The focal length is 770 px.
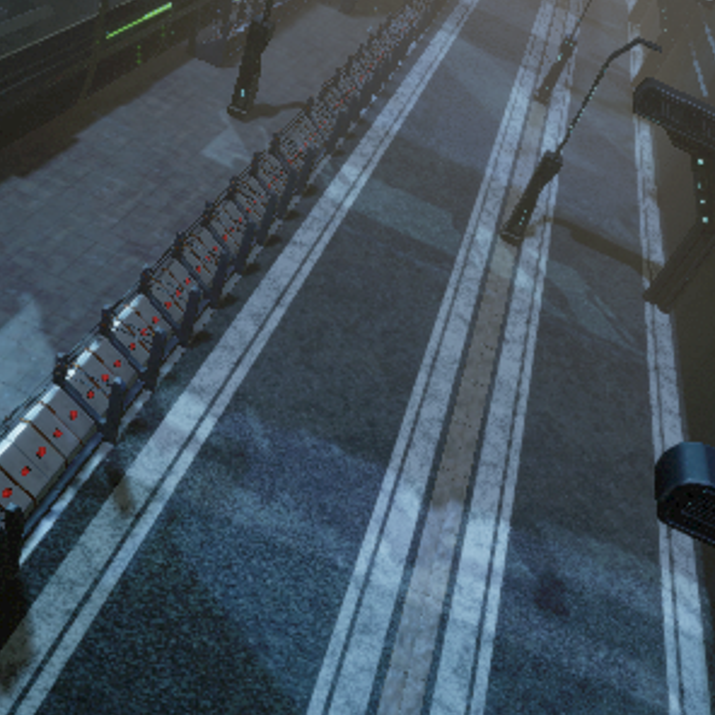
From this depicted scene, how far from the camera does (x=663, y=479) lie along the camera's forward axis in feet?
24.9

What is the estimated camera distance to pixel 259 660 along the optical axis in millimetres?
9878

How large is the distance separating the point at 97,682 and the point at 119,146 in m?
11.6

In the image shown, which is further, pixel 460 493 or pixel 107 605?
pixel 460 493

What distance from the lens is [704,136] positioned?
1676 cm

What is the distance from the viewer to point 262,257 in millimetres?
15784

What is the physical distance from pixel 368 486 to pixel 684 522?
5.73 meters

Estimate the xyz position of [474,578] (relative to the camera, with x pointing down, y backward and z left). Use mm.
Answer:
(3340, -11788, -1801)

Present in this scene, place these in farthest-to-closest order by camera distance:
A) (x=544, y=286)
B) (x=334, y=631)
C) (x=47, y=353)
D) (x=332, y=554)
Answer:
(x=544, y=286)
(x=47, y=353)
(x=332, y=554)
(x=334, y=631)

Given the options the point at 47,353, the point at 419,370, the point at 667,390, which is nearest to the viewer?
the point at 47,353

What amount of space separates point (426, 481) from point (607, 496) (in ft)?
11.9

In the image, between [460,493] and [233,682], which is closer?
[233,682]

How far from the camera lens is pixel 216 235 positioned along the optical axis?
14655mm

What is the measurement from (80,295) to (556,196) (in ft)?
47.6

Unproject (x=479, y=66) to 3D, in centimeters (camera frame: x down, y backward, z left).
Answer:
(-1099, -2852, -463)

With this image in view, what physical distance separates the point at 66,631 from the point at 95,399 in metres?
3.28

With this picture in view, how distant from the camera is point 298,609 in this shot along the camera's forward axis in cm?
1052

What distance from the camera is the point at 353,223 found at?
17.8 metres

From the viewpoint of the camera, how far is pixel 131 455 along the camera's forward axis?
11431 mm

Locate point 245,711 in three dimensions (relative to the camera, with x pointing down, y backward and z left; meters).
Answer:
(4.17, -9.39, 1.31)

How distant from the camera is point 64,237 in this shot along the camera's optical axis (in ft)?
46.9

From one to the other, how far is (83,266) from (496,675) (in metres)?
9.57
